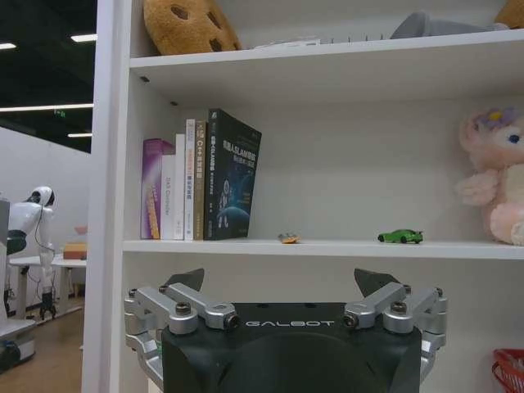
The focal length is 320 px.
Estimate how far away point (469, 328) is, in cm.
70.5
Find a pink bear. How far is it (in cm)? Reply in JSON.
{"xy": [492, 134], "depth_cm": 63.3}
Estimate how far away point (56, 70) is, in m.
5.442
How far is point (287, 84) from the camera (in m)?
0.671
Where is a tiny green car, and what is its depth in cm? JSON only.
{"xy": [404, 237], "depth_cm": 55.4}
